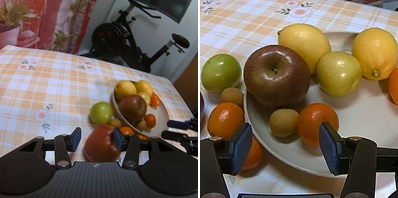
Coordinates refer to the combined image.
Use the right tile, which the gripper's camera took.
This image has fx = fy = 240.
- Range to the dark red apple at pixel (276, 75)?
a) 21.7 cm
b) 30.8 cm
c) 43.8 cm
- a
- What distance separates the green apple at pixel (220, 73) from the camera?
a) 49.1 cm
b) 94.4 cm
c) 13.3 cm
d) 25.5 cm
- d
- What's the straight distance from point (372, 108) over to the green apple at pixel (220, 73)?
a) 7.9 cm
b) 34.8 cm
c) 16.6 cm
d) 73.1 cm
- c
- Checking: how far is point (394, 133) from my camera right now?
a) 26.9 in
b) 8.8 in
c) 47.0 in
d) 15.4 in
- b
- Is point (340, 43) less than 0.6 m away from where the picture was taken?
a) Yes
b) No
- a
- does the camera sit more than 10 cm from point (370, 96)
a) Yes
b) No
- a
